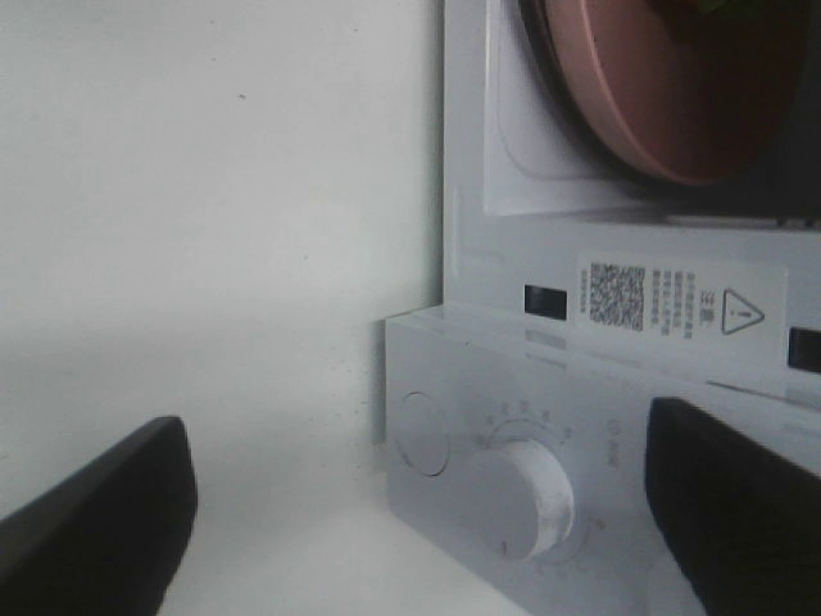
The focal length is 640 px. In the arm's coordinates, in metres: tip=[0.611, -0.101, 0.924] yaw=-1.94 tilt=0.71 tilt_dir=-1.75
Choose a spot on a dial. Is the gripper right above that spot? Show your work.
Dial: pixel (520, 493)
Going straight down, the gripper lands at: (131, 292)
Gap right in the image ≈ 0.076 m
Gap up in the image ≈ -0.055 m
Image right, in the arm's axes = (cos(yaw), sin(yaw)) = (cos(-1.94), sin(-1.94)) = (-0.361, -0.933)
Image up, in the arm's axes = (-sin(yaw), cos(yaw)) = (0.933, -0.361)
Move = gap right × image right + gap up × image up = 0.076 × (-0.361, -0.933) + (-0.055) × (0.933, -0.361) = (-0.079, -0.051) m
Target = tip + move = (0.611, -0.101) + (-0.079, -0.051) = (0.532, -0.152) m
Length of the move = √((-0.079)² + (-0.051)²) = 0.094 m
Lined up (within 0.02 m)? 0.094 ≥ 0.02, so no
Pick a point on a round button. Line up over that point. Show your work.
Round button: pixel (420, 430)
Going straight down, the gripper lands at: (131, 292)
Gap right in the image ≈ 0.082 m
Gap up in the image ≈ -0.056 m
Image right, in the arm's axes = (cos(yaw), sin(yaw)) = (cos(-1.94), sin(-1.94)) = (-0.361, -0.933)
Image up, in the arm's axes = (-sin(yaw), cos(yaw)) = (0.933, -0.361)
Move = gap right × image right + gap up × image up = 0.082 × (-0.361, -0.933) + (-0.056) × (0.933, -0.361) = (-0.082, -0.056) m
Target = tip + move = (0.611, -0.101) + (-0.082, -0.056) = (0.529, -0.157) m
Length of the move = √((-0.082)² + (-0.056)²) = 0.099 m
Already lined up (within 0.02 m)? 0.099 ≥ 0.02, so no
